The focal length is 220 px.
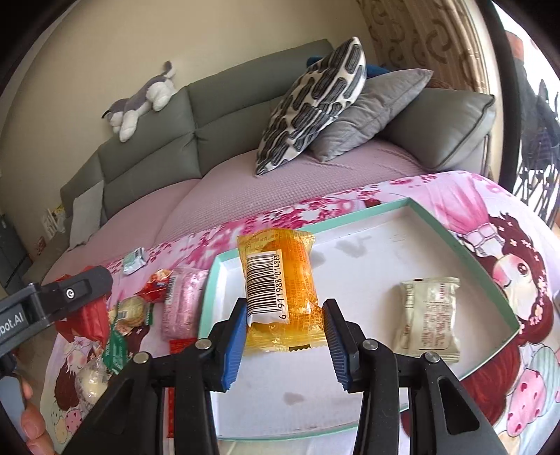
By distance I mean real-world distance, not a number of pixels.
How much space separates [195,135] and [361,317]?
1.068 meters

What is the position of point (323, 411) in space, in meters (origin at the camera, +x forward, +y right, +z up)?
(0.136, 0.032, -0.133)

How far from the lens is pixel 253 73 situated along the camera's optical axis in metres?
0.768

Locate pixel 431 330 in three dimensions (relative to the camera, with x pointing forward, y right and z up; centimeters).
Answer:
(13.8, 12.2, -6.9)

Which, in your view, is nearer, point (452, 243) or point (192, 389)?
point (192, 389)

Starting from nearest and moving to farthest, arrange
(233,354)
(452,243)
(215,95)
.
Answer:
(233,354) < (452,243) < (215,95)

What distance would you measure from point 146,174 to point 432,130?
1198 mm

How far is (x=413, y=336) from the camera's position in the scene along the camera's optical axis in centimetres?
14.5

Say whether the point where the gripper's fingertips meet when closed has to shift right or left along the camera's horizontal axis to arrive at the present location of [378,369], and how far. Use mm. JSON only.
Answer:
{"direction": "right", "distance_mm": 31}

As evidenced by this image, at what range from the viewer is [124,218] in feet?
2.629

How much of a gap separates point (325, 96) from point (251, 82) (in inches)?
25.77

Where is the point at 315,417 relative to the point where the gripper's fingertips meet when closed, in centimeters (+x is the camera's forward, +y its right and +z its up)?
(0.4, 2.4, -10.1)

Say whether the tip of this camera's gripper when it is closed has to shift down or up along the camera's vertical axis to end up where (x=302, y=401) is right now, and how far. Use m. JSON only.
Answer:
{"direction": "down", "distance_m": 0.093}

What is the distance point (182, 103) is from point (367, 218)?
1113mm

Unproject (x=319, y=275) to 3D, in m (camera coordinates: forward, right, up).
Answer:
(0.249, 0.042, -0.033)

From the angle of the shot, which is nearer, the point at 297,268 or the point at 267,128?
the point at 297,268

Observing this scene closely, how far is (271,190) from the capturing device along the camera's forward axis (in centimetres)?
45.5

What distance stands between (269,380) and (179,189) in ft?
2.883

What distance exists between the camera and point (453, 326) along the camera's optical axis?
132 millimetres

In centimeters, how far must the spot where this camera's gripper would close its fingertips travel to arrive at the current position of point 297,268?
2.5

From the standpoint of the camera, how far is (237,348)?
3.31 inches

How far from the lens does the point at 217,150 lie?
0.876 meters

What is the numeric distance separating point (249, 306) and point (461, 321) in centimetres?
19.2

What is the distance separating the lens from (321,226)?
0.280m

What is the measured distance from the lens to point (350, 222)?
278 millimetres

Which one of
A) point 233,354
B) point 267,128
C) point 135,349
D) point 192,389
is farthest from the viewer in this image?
point 267,128

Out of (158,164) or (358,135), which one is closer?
(358,135)
